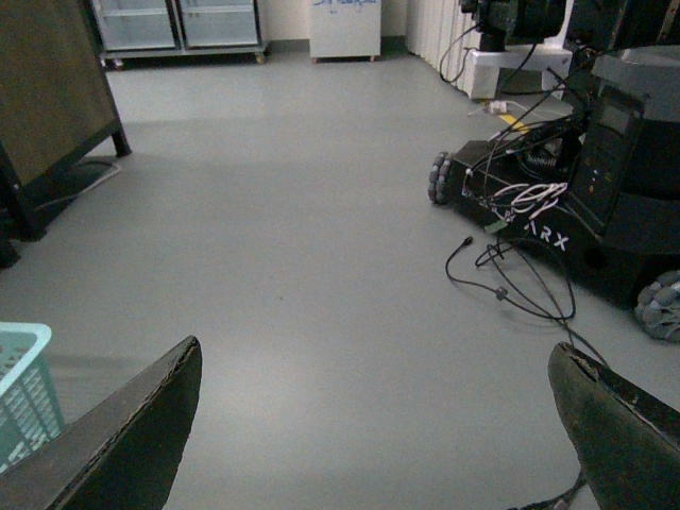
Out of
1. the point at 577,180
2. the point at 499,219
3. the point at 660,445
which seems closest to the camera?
the point at 660,445

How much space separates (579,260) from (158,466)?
3.207 feet

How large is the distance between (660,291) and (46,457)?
0.960 m

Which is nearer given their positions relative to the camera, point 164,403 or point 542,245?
point 164,403

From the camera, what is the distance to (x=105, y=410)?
0.073m

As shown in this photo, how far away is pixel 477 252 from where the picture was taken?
42.12 inches

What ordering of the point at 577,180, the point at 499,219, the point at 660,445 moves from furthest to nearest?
the point at 499,219 > the point at 577,180 > the point at 660,445

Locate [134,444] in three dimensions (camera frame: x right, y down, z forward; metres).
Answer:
(-0.035, 0.032, 0.072)

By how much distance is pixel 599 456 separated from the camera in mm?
83

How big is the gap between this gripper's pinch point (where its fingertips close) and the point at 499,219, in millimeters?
1028

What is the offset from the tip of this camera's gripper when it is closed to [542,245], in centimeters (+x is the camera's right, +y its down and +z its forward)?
(45.6, -5.5, 86.7)

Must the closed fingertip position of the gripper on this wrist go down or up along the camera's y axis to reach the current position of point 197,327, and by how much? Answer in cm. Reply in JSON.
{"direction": "down", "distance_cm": 11.5}

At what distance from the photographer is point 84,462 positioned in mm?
62

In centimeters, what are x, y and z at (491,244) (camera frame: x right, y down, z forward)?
(39.0, -3.9, 109.3)

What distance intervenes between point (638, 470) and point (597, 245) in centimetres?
91.4

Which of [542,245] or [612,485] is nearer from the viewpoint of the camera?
[612,485]

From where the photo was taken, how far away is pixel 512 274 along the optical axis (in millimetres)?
985

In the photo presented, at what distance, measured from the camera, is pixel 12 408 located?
48.9 cm

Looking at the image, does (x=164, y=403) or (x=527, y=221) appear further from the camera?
(x=527, y=221)

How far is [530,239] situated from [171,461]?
101.7 cm

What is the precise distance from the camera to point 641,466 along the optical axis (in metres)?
0.074

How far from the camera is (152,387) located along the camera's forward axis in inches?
3.10

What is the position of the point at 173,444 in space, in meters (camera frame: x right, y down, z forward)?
(-0.034, 0.038, 0.086)

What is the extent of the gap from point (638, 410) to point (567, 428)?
0.021 metres

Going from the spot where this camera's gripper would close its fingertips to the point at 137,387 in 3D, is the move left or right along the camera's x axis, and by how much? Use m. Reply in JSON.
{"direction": "left", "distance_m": 0.046}

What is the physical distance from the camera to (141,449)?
0.243 ft
